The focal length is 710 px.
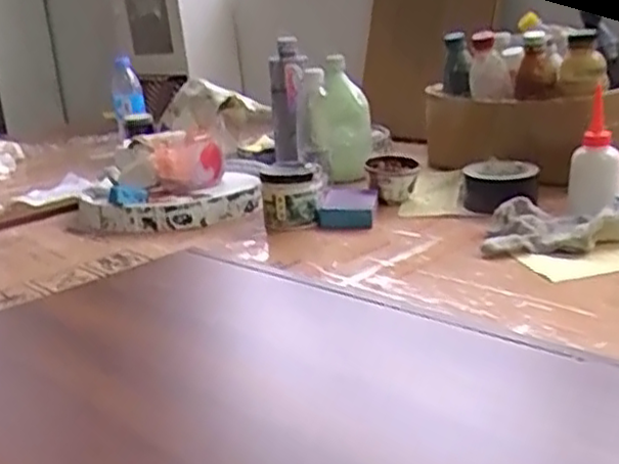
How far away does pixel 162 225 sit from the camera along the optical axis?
945 mm

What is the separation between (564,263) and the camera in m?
0.750

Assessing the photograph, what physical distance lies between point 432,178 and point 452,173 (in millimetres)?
66

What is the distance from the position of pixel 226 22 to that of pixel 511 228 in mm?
1034

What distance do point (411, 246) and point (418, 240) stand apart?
0.044 feet

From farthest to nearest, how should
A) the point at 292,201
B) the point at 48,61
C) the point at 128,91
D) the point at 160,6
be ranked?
the point at 48,61 > the point at 160,6 > the point at 128,91 > the point at 292,201

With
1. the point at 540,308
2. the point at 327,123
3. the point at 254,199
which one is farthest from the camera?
the point at 327,123

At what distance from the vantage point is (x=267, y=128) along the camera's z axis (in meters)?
1.508

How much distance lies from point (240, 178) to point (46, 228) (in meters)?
0.293

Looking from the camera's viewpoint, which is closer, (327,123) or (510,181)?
(510,181)

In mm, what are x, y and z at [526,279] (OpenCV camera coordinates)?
(224, 49, 731)

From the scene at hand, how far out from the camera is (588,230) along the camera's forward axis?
2.540ft

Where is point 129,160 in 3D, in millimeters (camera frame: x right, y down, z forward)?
(-286, -113, 1129)

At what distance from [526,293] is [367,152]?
0.464 metres

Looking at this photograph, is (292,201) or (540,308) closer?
(540,308)

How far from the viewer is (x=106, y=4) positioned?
1.682 metres

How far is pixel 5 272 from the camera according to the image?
84.2cm

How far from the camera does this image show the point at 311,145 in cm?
108.9

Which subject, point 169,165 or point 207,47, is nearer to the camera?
point 169,165

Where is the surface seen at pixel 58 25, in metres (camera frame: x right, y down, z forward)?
(-0.715, -0.591, 2.024)

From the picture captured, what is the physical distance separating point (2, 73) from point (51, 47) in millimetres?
164

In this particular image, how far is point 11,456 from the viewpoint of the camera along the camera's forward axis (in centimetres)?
69.9

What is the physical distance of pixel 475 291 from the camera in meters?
0.710
